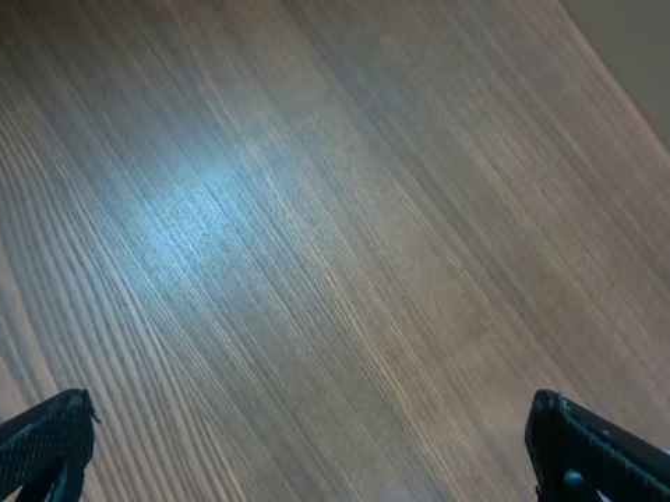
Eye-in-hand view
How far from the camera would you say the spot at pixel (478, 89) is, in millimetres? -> The spot at pixel (478, 89) sits about 432 mm away.
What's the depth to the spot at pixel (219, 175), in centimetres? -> It's roughly 35.3 cm from the lens.
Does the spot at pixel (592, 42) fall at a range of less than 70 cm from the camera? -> yes
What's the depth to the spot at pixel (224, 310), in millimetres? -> It's 328 mm away.
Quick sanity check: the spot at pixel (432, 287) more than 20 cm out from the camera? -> yes
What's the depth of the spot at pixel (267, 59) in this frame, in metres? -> The camera is 0.388 m from the spot at pixel (267, 59).
